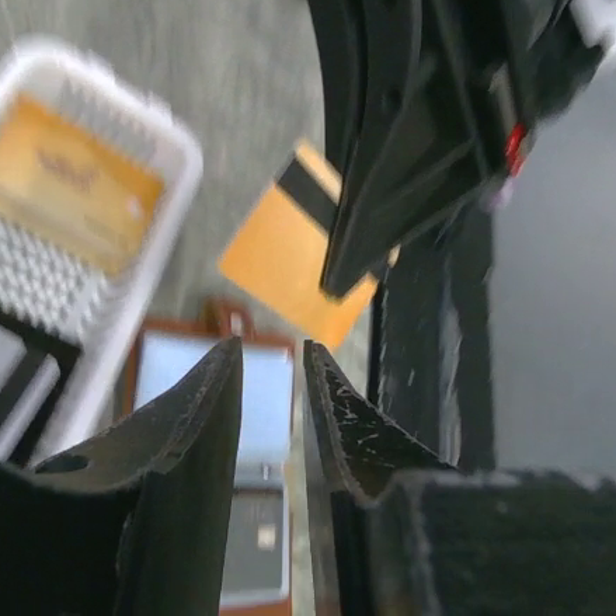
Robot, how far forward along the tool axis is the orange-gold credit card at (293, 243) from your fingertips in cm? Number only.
7.3
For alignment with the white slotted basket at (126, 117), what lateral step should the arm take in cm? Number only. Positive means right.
-8.6
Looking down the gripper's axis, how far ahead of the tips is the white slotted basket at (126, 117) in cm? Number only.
18.8
